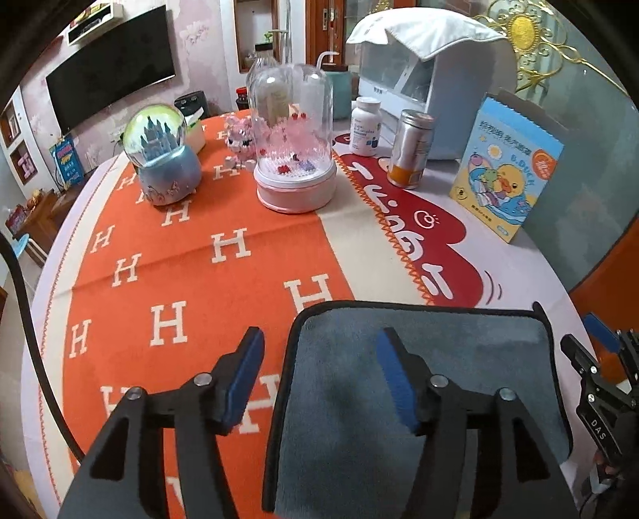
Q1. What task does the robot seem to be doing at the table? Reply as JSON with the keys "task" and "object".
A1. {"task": "handling or folding a cloth on the table", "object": "grey cloth with dark edging"}

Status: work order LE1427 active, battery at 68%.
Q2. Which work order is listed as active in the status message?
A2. The active work order is LE1427.

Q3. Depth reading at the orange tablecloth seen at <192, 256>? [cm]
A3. 25.8

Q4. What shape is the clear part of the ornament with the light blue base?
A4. Round, like a ball

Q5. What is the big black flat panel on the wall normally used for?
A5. Watching TV or videos

